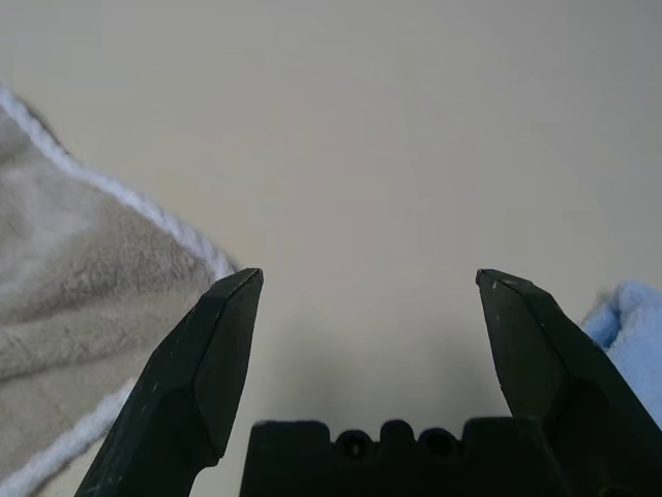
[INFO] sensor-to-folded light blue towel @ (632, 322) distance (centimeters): 21.0
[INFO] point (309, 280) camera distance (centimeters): 21.2
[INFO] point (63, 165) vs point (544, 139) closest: point (63, 165)
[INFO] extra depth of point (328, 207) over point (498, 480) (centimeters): 17.8
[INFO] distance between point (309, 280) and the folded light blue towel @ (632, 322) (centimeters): 17.0
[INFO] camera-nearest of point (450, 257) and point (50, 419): point (50, 419)
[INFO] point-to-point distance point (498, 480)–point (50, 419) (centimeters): 17.4
